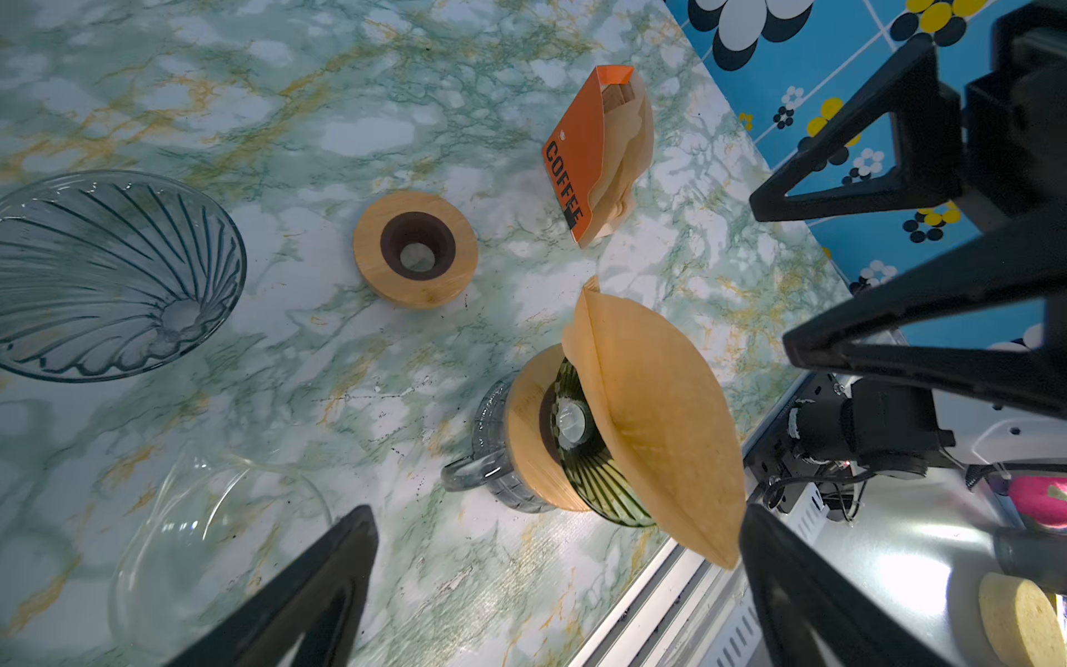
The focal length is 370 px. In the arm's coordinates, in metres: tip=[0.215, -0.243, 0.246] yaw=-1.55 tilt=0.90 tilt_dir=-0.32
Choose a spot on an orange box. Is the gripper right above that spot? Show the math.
Orange box: pixel (598, 147)
Going straight down, the gripper lands at: (447, 485)
Offset right in the image ≈ 0.106 m
Offset up in the image ≈ 0.269 m
Image right, in the arm's axes = (cos(yaw), sin(yaw)) = (cos(-1.55), sin(-1.55)) = (0.021, -1.000)
Image up, in the arm's axes = (-sin(yaw), cos(yaw)) = (1.000, 0.021)
Move = offset right * image right + offset up * image up = 0.106 * (0.021, -1.000) + 0.269 * (1.000, 0.021) = (0.271, -0.100) m
Target = tip + move = (0.215, -0.243) + (0.271, -0.100) = (0.486, -0.343) m
Length of the move = sqrt(0.271^2 + (-0.100)^2) = 0.289 m
Lined up (within 0.02 m)? 0.289 >= 0.02, so no
